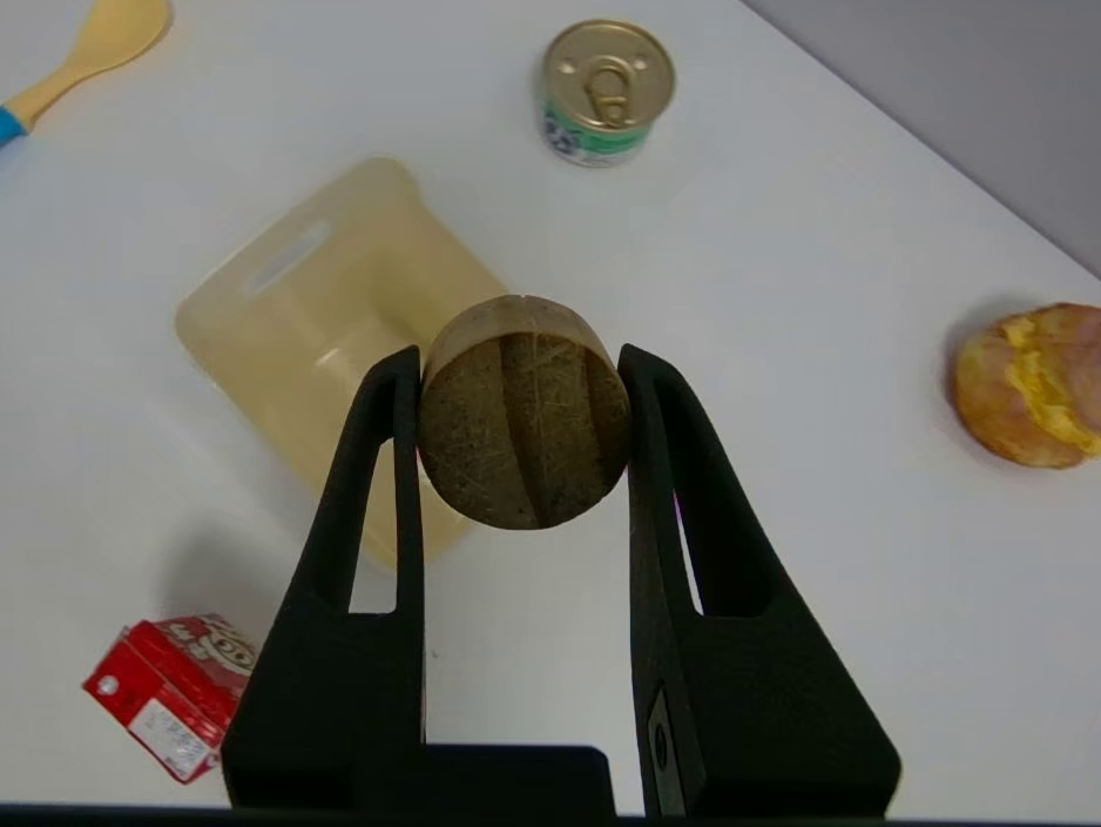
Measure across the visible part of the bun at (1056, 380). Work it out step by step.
Real size ≈ 7.4 cm
Endpoints: (1038, 308), (1078, 464)
Apparent size = √((1078 - 1038)² + (464 - 308)²) = 161 px
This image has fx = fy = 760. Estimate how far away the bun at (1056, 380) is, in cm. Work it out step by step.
Distance from the camera = focal length × real size / apparent size = 760 × 7.4 / 161 = 34.9 cm
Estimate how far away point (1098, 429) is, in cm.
33.7
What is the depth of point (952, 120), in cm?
39.5
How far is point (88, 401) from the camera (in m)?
0.361
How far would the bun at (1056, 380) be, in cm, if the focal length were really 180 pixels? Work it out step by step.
Distance from the camera = focal length × real size / apparent size = 180 × 7.4 / 161 = 8.3 cm
